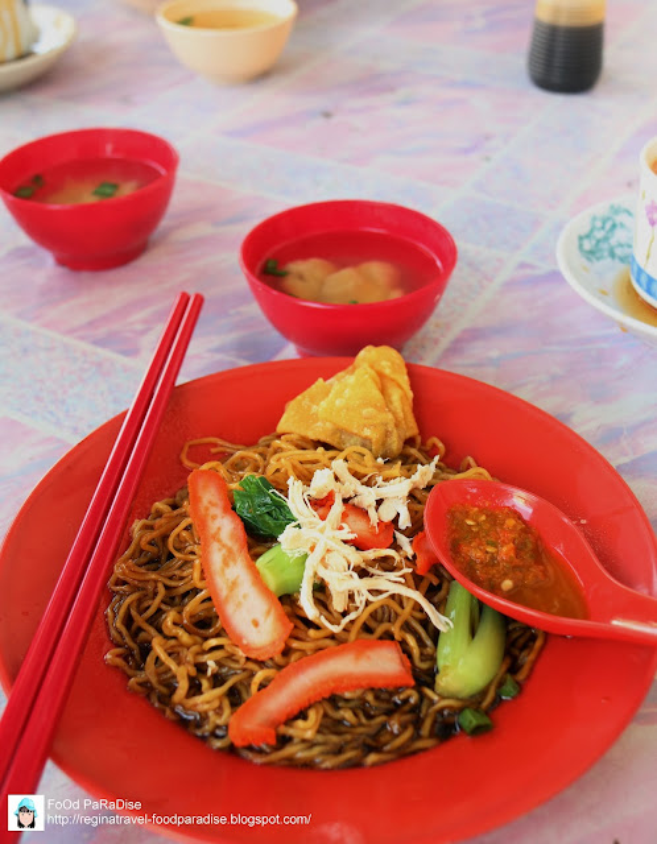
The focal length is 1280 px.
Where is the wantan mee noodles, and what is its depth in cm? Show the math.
Pixel: (218, 667)
Opposite edges: (115, 576), (523, 679)
Span in pixels = √((523 - 115)² + (679 - 576)²) = 421 px
True span ≈ 15.1 cm
Depth = focal length · true span / span in pixels = 1280 · 15.1 / 421 = 45.9 cm
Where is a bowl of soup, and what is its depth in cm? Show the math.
Pixel: (348, 273)
Opposite edges: (246, 276), (454, 265)
Span in pixels = √((454 - 246)² + (276 - 265)²) = 208 px
True span ≈ 9.9 cm
Depth = focal length · true span / span in pixels = 1280 · 9.9 / 208 = 60.9 cm
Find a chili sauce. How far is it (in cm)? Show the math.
Pixel: (511, 559)
Opposite edges: (447, 512), (586, 616)
Span in pixels = √((586 - 447)² + (616 - 512)²) = 174 px
True span ≈ 6.4 cm
Depth = focal length · true span / span in pixels = 1280 · 6.4 / 174 = 47.1 cm
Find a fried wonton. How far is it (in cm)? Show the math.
Pixel: (358, 405)
Opposite edges: (276, 429), (410, 391)
Span in pixels = √((410 - 276)² + (429 - 391)²) = 139 px
True span ≈ 5.7 cm
Depth = focal length · true span / span in pixels = 1280 · 5.7 / 139 = 52.5 cm
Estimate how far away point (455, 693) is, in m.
0.437
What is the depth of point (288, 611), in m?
0.469
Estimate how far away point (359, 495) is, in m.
0.487
